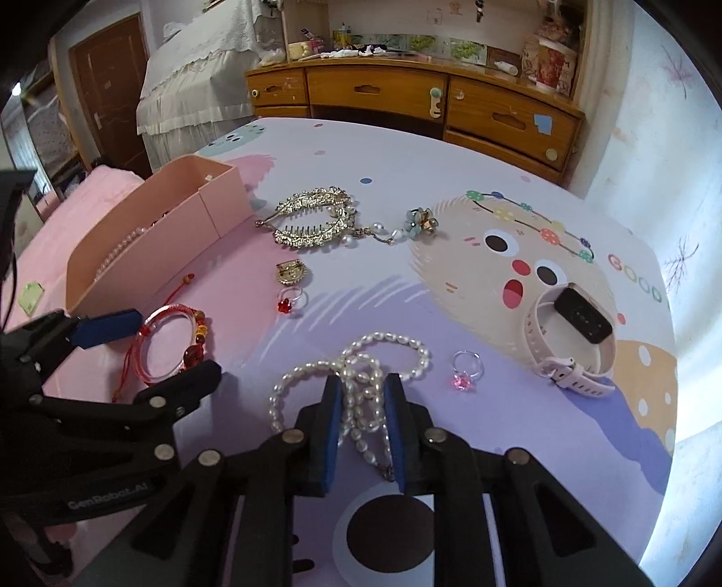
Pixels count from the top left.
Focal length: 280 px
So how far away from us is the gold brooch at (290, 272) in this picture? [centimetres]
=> Approx. 16.9 centimetres
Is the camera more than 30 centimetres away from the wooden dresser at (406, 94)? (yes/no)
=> Yes
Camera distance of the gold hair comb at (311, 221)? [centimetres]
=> Approx. 20.0 centimetres
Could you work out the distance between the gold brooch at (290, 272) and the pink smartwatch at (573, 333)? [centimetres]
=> Approx. 18.6 centimetres
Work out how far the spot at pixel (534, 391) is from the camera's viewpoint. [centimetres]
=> Approx. 12.2 centimetres
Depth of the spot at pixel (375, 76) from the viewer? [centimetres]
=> Approx. 56.8 centimetres
